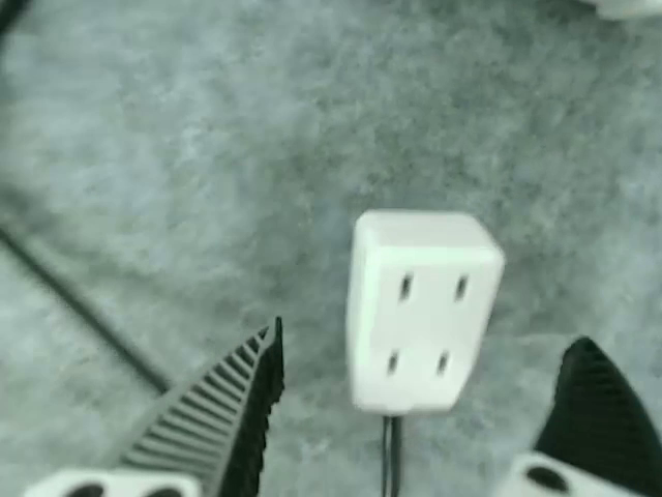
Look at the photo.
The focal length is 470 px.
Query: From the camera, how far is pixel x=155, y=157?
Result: 107 mm
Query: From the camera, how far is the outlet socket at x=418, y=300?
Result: 100 mm
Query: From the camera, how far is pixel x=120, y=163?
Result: 107 mm
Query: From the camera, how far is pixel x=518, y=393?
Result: 140 mm
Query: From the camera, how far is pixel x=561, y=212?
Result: 118 mm
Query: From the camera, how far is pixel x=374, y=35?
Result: 100 mm
